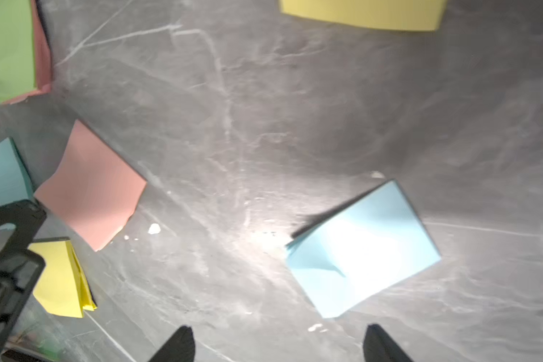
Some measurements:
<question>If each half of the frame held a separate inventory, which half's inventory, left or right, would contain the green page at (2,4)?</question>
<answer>Left.</answer>
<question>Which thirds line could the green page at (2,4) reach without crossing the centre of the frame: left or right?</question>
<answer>Left.</answer>
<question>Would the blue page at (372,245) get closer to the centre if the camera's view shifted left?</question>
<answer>No.</answer>
